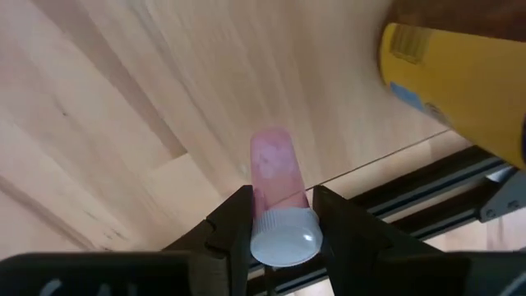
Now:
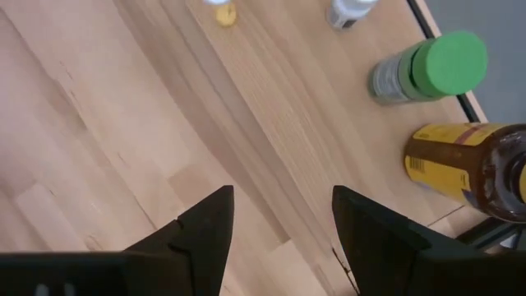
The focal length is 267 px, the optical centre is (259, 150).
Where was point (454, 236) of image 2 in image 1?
[430, 161]
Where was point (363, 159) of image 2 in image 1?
[323, 16]
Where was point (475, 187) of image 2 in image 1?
out of view
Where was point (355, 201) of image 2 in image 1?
on the gripper
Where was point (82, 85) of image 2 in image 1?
out of view
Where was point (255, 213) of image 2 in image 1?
[123, 107]
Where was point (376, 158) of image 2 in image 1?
[350, 16]
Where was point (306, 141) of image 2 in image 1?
out of view
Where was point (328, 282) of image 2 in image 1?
hidden
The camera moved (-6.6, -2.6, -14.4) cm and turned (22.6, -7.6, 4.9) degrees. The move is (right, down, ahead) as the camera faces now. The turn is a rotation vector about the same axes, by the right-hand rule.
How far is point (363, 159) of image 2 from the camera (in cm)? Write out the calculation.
Same point in image 1: (323, 16)
Lens distortion: small
Corrected for the turn = (323, 16) rotated by (-22.6, 7.6, -4.9) degrees = (346, 123)
Parallax in y = 123 - 159 = -36 px
Pixels from centre = 123 - 150 = -27 px
Depth = (focal length * move down - pixels from centre * move ahead) / parallax = (267 * (-2.6) - (-27) * (-14.4)) / (-36) = (-694.2 - 388.8) / (-36) = -1083 / (-36) = 30.1 cm
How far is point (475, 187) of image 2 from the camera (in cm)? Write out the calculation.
Same point in image 1: out of view, so can't triangulate
Estimated depth ≈ 19.5 cm
